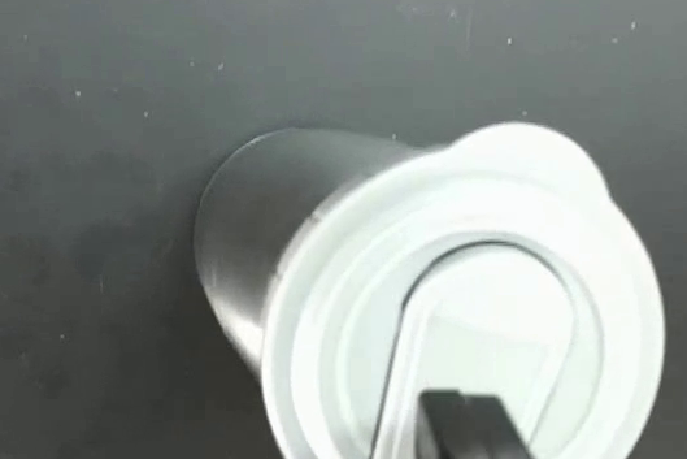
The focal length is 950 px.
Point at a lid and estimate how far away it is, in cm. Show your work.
Pixel: (470, 264)
Opposite edges: (265, 319), (659, 295)
Size in the image = √((659 − 265)² + (319 − 295)²) = 395 px
True size ≈ 8.6 cm
Distance = focal length × true size ÷ size in the image = 950 × 8.6 ÷ 395 = 20.7 cm
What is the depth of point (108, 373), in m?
0.433
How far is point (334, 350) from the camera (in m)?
0.196
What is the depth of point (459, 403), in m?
0.163
